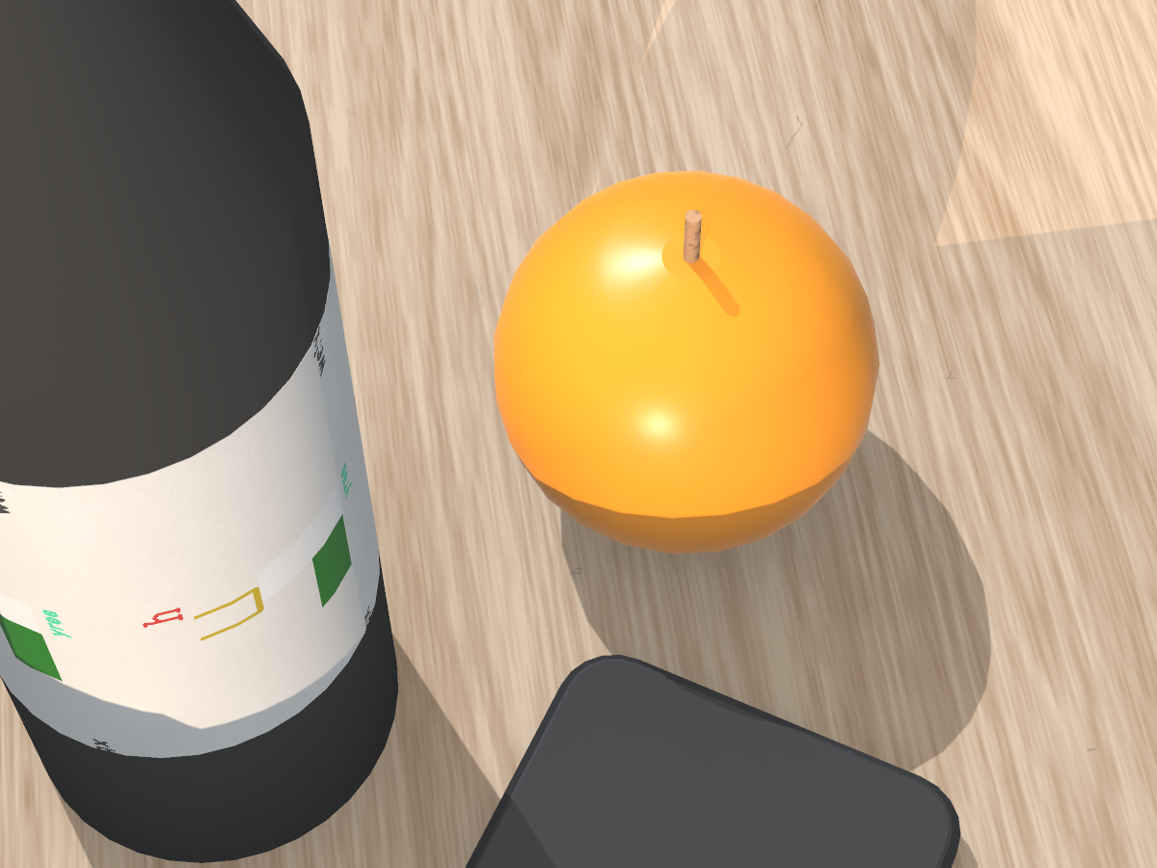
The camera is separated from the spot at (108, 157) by 24 cm.
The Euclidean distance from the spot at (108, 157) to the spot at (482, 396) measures 18 cm.
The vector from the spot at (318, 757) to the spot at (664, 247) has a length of 9 cm.
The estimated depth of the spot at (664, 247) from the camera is 36 cm.
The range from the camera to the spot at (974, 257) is 43 cm.
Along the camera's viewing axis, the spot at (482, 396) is 41 cm out.
